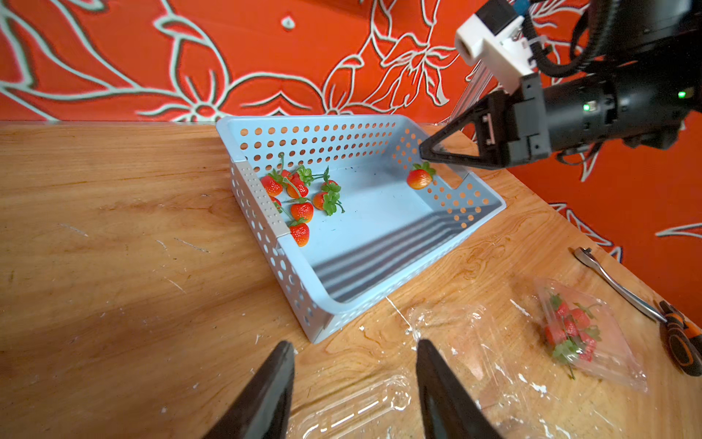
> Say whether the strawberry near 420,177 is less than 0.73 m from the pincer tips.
Yep
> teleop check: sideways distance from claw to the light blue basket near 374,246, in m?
0.025 m right
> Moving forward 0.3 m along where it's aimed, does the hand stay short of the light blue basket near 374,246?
Nope
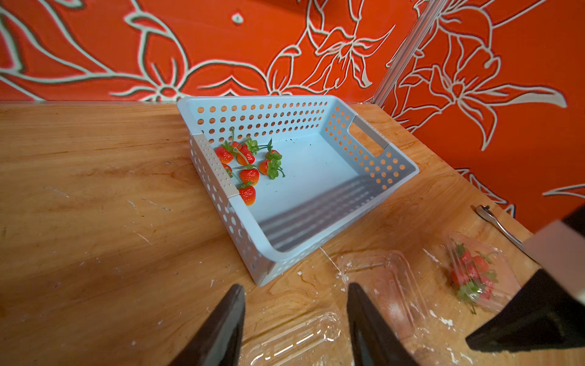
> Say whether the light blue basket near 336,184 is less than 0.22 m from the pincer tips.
Nope
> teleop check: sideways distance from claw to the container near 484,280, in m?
0.267 m right
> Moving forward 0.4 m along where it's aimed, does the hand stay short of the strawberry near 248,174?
Nope
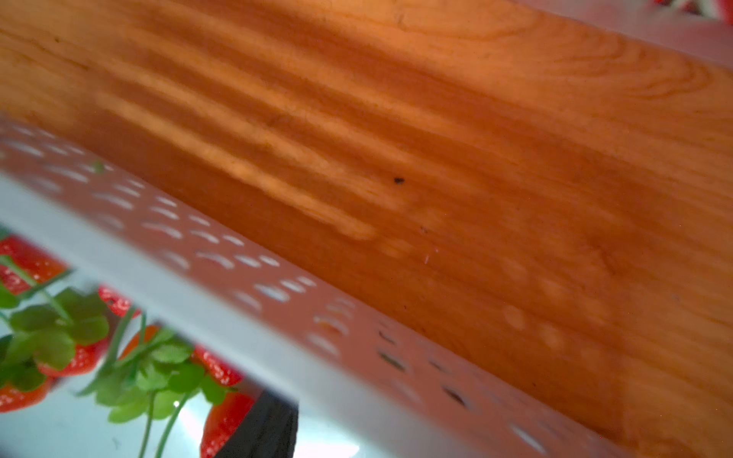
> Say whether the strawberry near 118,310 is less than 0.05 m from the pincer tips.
Nope
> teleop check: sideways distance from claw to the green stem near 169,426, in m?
0.082 m left
